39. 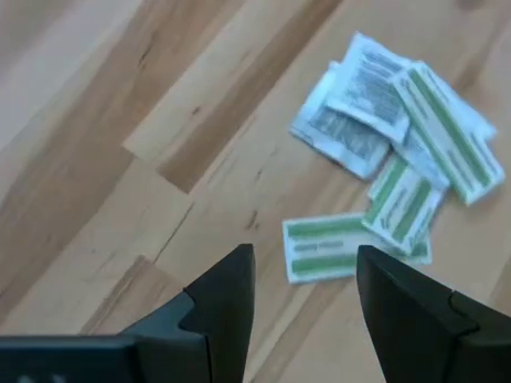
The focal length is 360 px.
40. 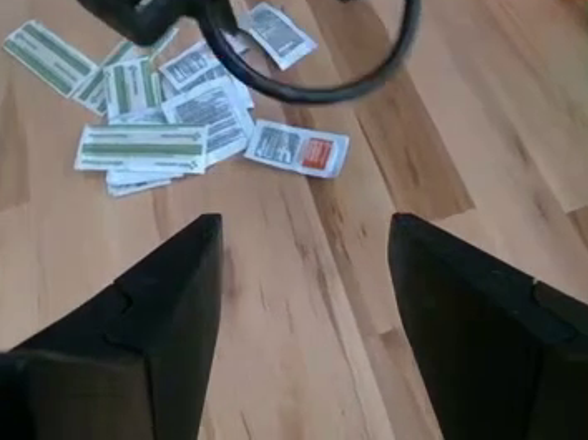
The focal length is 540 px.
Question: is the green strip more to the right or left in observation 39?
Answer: right

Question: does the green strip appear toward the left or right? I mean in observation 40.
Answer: left

